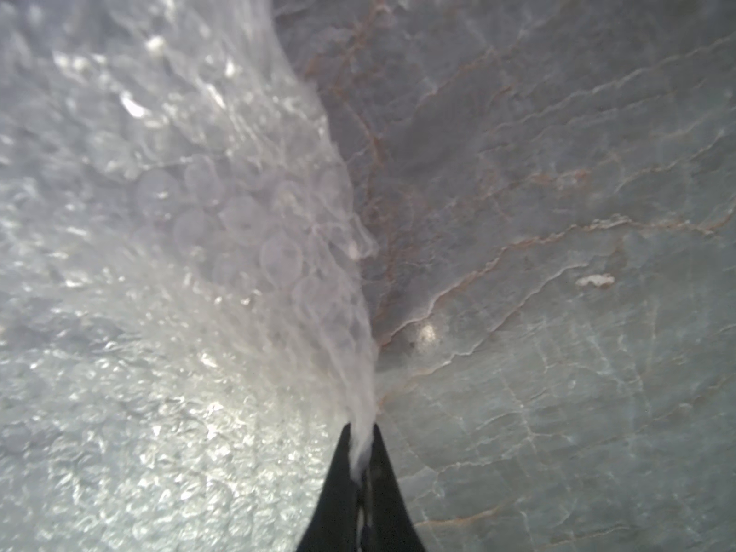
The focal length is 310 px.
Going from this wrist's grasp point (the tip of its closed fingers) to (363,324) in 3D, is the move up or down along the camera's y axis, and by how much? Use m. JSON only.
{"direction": "up", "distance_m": 0.032}

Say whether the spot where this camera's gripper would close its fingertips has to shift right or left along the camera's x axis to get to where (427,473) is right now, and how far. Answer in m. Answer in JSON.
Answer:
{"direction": "right", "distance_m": 0.028}

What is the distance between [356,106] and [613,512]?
0.195 metres

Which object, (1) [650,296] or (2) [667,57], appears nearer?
(2) [667,57]

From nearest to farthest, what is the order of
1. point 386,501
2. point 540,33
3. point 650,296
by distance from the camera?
point 386,501 < point 540,33 < point 650,296

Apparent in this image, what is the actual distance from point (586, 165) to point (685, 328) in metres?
0.074

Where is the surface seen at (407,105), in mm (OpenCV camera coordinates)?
(12, -48, 93)

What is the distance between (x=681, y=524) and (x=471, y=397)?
0.125 meters

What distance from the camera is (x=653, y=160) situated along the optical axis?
10.3 cm

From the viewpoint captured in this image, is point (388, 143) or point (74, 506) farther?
point (74, 506)

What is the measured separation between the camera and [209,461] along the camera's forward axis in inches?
4.68

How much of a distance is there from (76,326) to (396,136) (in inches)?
4.55

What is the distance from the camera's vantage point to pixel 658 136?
0.331 ft

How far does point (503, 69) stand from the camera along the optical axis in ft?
0.302

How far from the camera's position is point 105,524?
12.2 centimetres

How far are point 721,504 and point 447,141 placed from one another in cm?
20.0

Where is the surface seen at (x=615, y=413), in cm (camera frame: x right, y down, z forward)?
(10.0, 5.2, 13.1)

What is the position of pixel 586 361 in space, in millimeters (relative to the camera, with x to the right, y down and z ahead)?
(84, 30, 123)

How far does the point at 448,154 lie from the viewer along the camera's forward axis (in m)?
0.098

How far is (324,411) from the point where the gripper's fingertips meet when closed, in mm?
27

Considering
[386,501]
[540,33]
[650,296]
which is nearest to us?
[386,501]

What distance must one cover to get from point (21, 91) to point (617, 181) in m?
0.173

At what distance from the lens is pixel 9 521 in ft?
0.384

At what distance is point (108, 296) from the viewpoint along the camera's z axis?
0.305 feet

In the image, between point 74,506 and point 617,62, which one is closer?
point 617,62

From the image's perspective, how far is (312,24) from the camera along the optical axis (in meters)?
0.085

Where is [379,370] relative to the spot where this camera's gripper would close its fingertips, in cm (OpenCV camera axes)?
(0.7, -1.5, 2.2)
